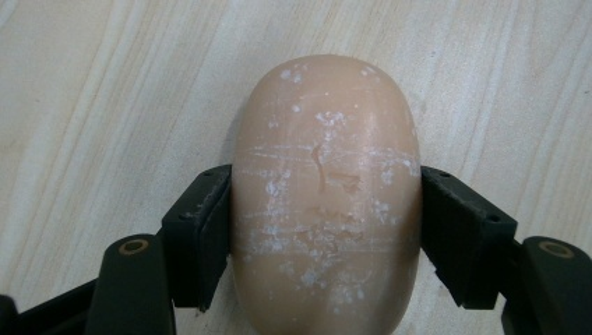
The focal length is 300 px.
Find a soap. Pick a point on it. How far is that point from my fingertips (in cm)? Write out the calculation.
Where the fingertips would meet: pixel (322, 187), depth ~ 11.4 cm
Soap: pixel (326, 190), depth ~ 7.3 cm
Ahead = object depth - fingertip depth = 7.3 - 11.4 = -4.1 cm
Right of the fingertips ~ -0.2 cm
Down from the fingertips ~ -0.2 cm
Distance = sqrt(ahead**2 + right**2 + down**2) = sqrt((-4.1)**2 + (-0.2)**2 + (-0.2)**2) = 4.1 cm
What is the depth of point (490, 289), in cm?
7.0
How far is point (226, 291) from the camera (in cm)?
10.7
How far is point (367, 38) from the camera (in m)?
0.115
